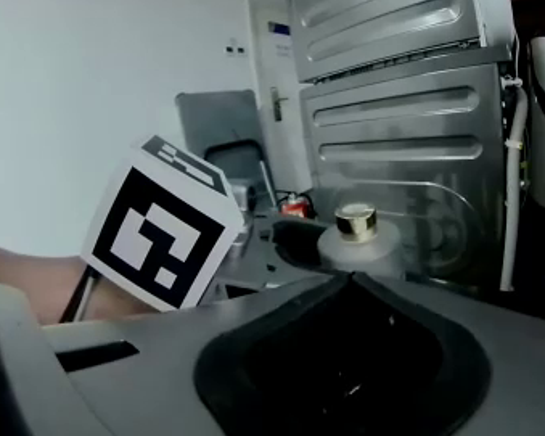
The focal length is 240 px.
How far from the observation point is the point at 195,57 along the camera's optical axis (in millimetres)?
1690

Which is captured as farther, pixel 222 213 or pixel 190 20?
pixel 190 20

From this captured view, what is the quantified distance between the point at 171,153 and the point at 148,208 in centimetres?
4.3

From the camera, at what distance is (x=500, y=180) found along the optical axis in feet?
1.03

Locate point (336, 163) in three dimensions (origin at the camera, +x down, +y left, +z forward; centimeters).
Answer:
(-13.8, -16.2, 59.8)

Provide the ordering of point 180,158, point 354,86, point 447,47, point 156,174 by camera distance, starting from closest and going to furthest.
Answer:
point 156,174, point 180,158, point 447,47, point 354,86

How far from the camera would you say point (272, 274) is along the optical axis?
0.468 ft

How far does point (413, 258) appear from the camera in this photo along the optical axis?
53.4 cm

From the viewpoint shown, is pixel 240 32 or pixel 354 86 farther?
pixel 240 32

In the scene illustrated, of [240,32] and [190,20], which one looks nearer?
[190,20]

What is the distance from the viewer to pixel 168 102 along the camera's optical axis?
1.67 metres

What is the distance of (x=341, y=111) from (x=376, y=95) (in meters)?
0.10

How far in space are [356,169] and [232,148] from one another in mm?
1441

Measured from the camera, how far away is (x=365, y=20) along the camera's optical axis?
0.37 m

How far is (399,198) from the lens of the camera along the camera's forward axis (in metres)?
0.50

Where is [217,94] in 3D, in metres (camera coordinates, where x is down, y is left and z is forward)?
(-0.888, 0.448, 1.697)

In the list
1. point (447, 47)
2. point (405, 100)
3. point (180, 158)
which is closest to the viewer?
point (180, 158)

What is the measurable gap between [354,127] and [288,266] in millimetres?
462

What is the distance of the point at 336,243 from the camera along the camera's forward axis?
17.4cm

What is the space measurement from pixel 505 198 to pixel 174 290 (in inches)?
20.33

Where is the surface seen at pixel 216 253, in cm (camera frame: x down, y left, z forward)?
(1.6, 2.6, 11.8)

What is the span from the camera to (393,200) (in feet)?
1.68

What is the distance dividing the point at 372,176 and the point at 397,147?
0.332 feet
